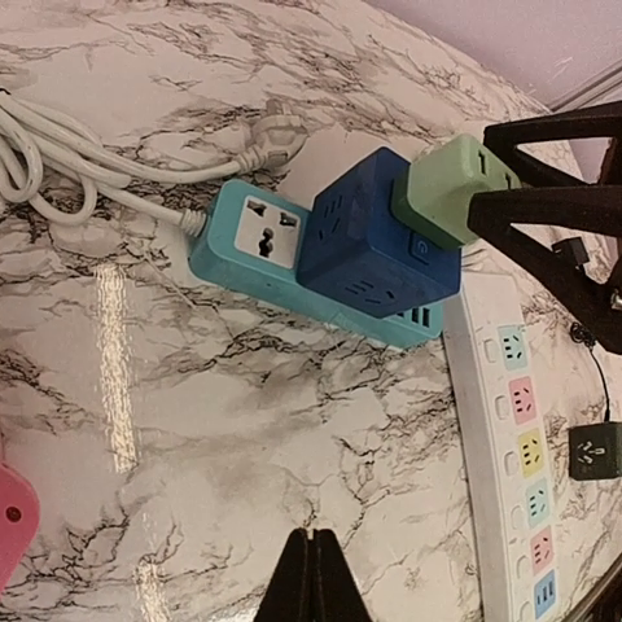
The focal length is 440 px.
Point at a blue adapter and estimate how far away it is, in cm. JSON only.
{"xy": [372, 248], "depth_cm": 17.8}
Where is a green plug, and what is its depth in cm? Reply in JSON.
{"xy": [446, 188], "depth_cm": 16.1}
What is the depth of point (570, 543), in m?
0.354
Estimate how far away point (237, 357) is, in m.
0.231
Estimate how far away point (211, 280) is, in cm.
23.0
